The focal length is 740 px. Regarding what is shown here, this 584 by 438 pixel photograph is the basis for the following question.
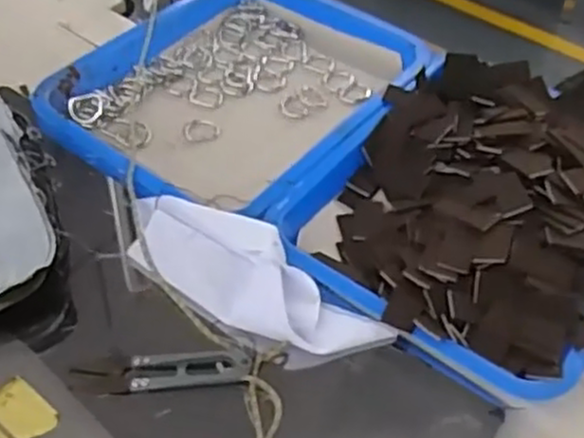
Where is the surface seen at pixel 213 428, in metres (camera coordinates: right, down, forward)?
(-0.043, 0.115, 0.400)

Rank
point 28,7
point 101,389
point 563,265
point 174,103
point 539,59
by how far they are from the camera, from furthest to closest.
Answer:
point 539,59 > point 28,7 > point 174,103 > point 563,265 > point 101,389

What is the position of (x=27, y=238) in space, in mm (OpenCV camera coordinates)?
(-156, 11, 430)

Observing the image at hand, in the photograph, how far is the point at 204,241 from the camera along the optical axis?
0.479 meters

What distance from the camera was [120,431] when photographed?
0.398 metres

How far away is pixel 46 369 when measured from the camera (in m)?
0.419

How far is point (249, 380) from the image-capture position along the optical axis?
421 millimetres

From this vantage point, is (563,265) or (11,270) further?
(563,265)

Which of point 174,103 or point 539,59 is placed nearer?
point 174,103

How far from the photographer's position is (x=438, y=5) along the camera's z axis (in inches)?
92.43

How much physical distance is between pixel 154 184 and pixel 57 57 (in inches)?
8.29

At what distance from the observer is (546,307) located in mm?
454

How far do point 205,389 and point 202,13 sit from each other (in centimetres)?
39.3

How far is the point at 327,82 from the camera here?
2.092 ft

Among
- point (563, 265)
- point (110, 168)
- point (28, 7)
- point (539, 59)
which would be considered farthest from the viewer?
point (539, 59)

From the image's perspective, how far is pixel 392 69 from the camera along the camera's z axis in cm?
64.1

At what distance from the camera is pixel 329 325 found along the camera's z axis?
17.49 inches

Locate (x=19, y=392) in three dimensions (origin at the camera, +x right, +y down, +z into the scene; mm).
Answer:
(-153, 98, 408)

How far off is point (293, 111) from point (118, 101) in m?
0.143

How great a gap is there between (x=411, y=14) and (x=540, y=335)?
1.998 m

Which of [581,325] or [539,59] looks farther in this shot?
[539,59]

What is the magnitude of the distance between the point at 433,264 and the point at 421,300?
0.026 m

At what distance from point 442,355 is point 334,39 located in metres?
0.338
